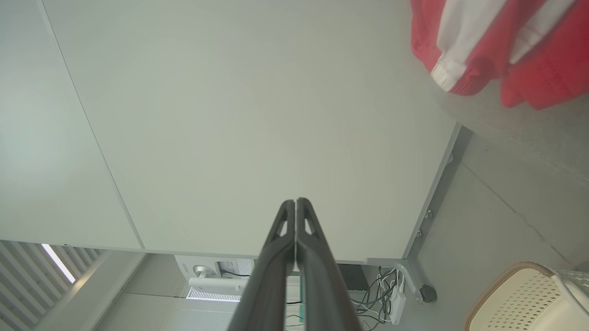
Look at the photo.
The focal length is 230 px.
Okay, how far behind the surface at (181,172) does the surface at (118,315) sit in inches? No need to be exact. Tell me briefly.
Around 30 inches deeper.
Depth reading at the surface at (82,160) in inches? No need to be exact. Tell me briefly.
Roughly 31 inches from the viewpoint.
the surface at (431,286) vs the surface at (386,68), which is further away
Tell me briefly.
Farther: the surface at (431,286)
